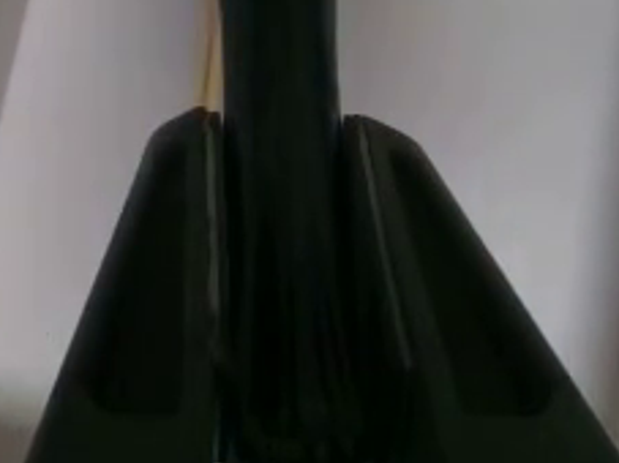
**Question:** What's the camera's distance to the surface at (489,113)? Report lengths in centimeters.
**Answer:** 47

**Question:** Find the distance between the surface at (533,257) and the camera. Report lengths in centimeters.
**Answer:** 47

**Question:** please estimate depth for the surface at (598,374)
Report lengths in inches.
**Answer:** 18

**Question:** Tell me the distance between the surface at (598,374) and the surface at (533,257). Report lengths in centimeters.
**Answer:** 6

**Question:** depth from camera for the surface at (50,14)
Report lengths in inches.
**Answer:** 18

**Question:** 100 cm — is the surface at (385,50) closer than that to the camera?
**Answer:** Yes.

